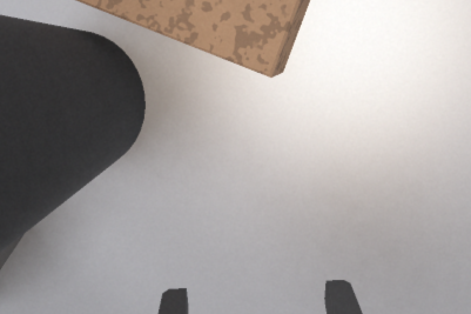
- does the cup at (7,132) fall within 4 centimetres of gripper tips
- no
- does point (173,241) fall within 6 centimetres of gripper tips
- no
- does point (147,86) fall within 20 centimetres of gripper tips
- yes
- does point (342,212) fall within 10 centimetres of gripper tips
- yes
